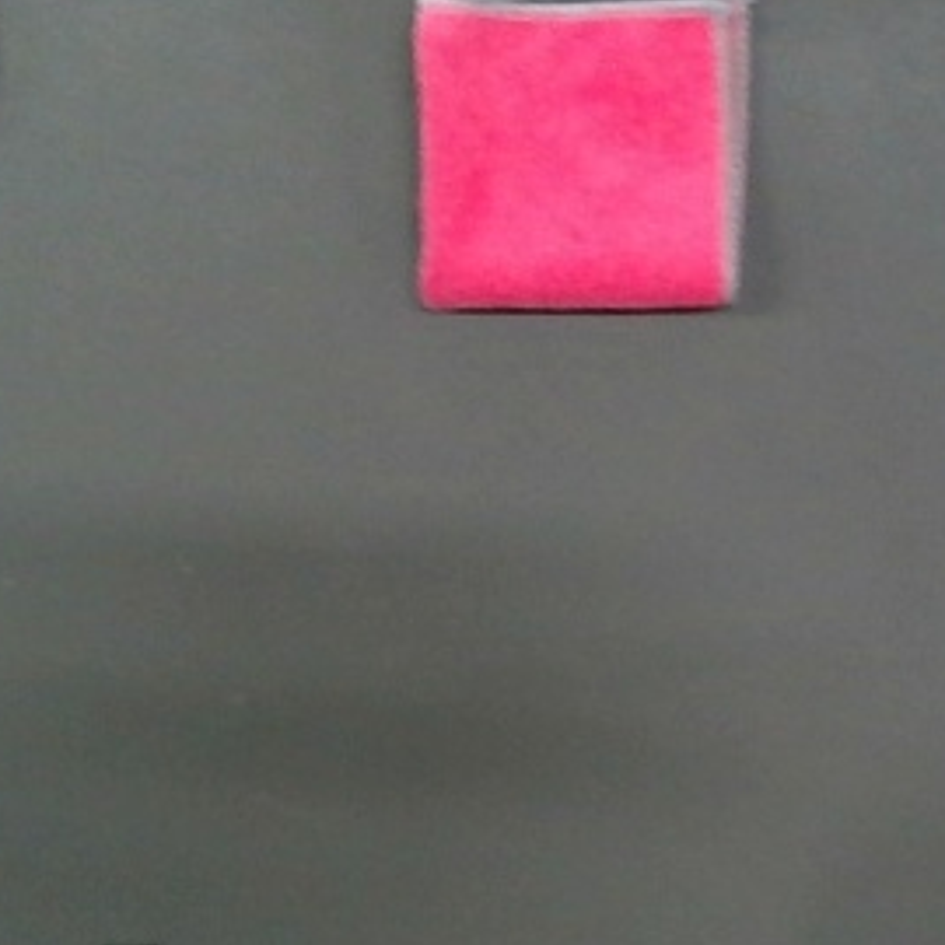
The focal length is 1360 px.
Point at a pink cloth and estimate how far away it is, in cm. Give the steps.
Pixel: (579, 155)
Opposite edges: (418, 143), (747, 143)
Span in pixels = 747 − 418 = 329 px
True span ≈ 12.4 cm
Depth = focal length × true span / span in pixels = 1360 × 12.4 / 329 = 51.3 cm
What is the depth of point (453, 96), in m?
0.505
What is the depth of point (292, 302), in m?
0.546
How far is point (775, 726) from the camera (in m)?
0.570
